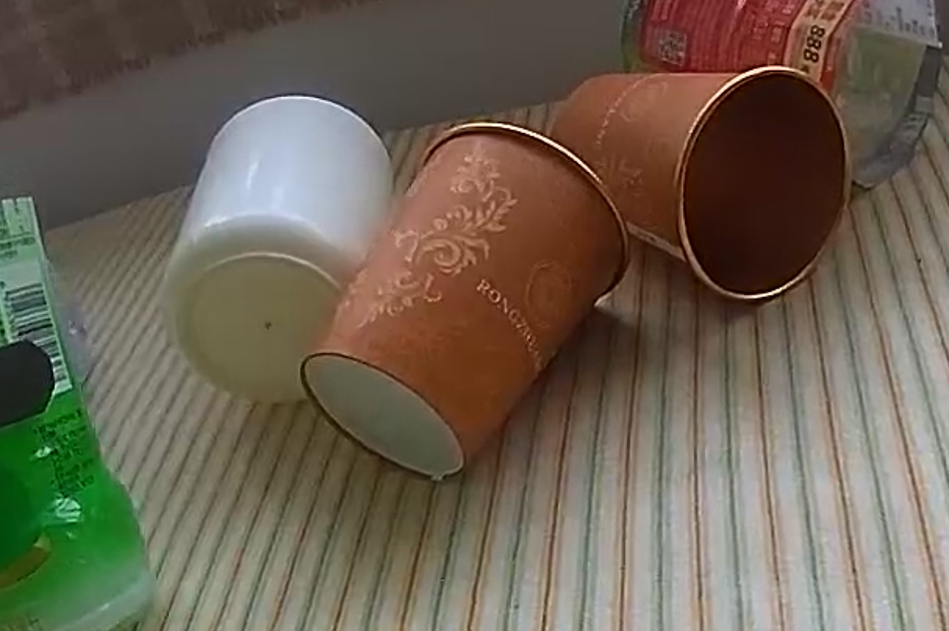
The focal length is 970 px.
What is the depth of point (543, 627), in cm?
23.0
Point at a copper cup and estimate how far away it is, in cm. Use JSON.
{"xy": [505, 239], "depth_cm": 25.6}
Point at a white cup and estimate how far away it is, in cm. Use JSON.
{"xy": [288, 203], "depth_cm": 28.1}
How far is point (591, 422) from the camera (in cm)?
27.7
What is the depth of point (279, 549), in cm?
26.9
